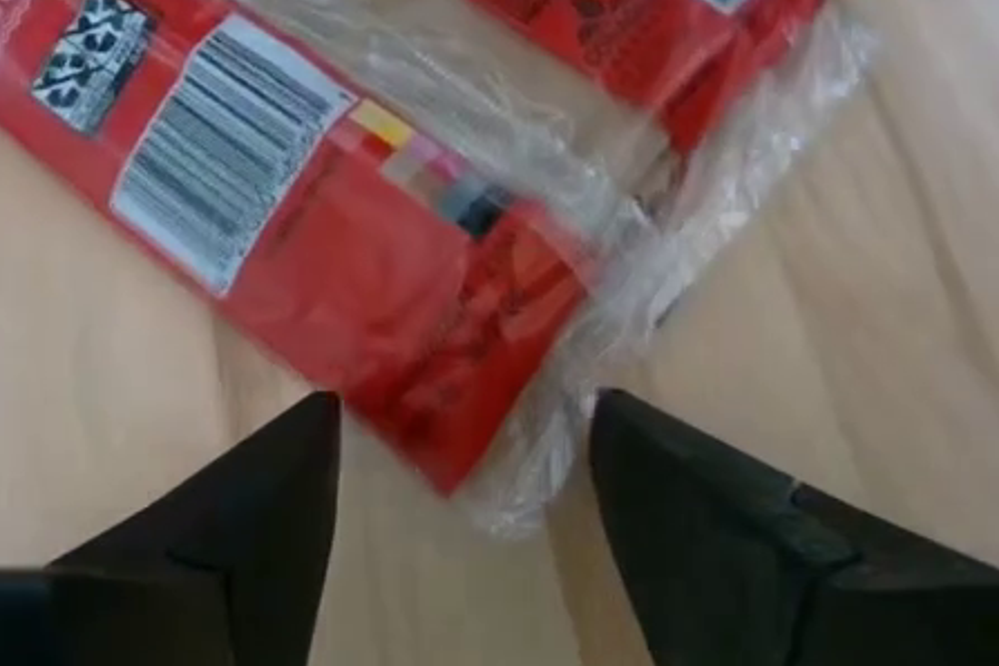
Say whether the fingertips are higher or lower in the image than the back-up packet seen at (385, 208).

Lower.

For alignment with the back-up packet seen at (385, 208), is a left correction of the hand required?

Yes.

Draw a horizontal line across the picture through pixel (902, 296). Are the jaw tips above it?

No.

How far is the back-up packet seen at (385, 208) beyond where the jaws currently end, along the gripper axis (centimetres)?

0.7 cm.

